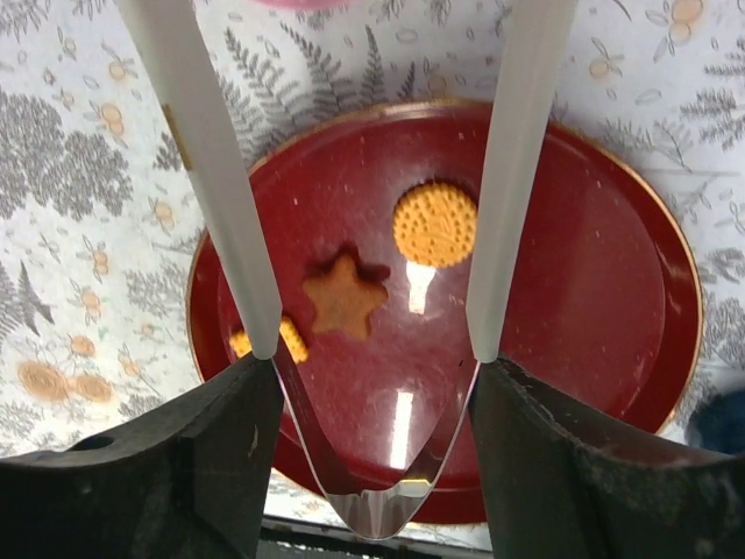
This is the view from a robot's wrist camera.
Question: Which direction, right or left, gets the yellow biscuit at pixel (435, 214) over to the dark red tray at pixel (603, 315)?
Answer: right

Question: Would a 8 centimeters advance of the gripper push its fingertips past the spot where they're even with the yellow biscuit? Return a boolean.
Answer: false

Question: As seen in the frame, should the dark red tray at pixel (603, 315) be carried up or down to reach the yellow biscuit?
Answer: up

